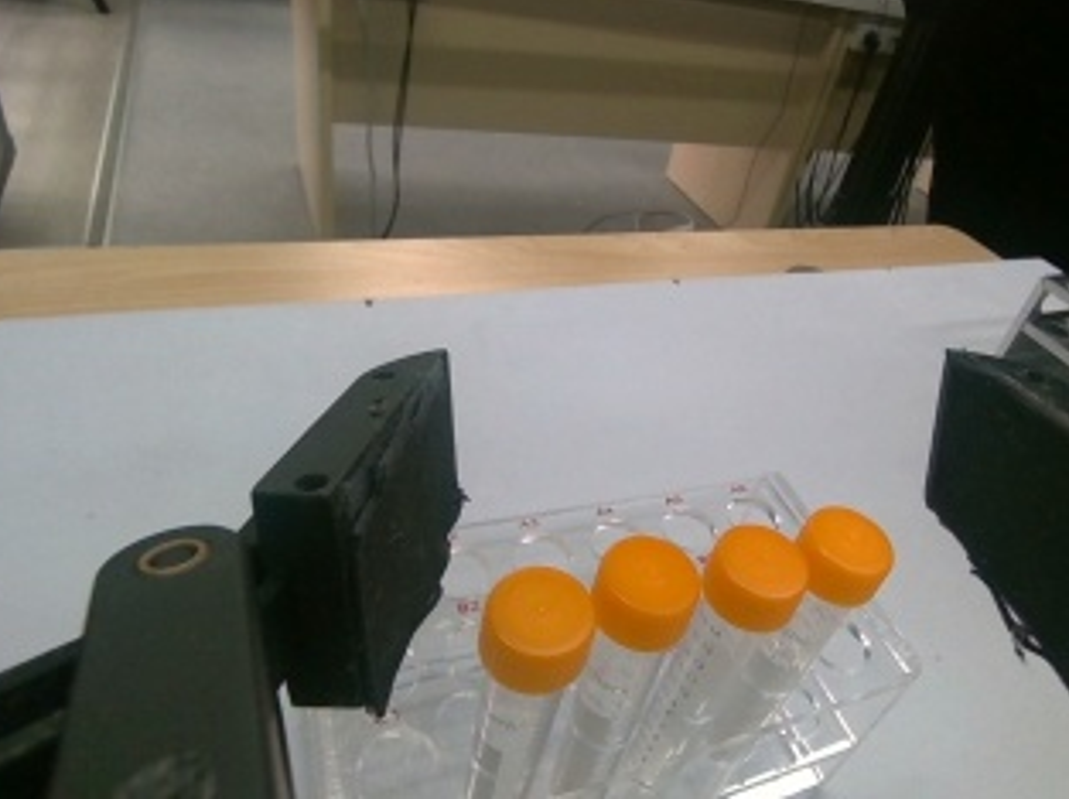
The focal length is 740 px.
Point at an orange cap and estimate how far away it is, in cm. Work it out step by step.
Position in the image: (534, 640)
Opposite edges: (524, 692), (549, 568)
Span in pixels = sqrt((549 - 524)**2 + (692 - 568)**2) = 126 px
Real span ~ 2.2 cm
Depth = focal length * real span / span in pixels = 740 * 2.2 / 126 = 12.9 cm
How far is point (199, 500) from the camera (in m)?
0.283
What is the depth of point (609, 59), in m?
1.539
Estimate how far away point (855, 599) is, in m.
0.164
